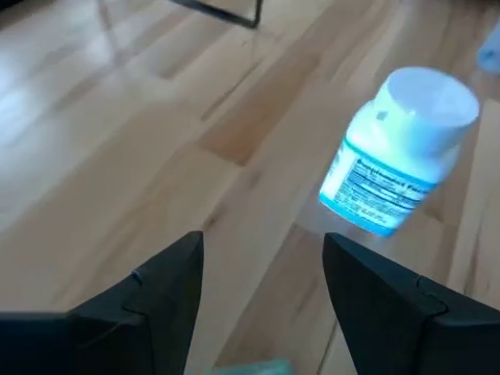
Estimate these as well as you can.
[request] Which side edge of the frame is the small white bottle at pixel (397, 154) closest to: left or right?
[reply] Right.
[request] Which way should the camera pan to bring the small white bottle at pixel (397, 154) to the centre of the view, left or right?
[reply] Right.
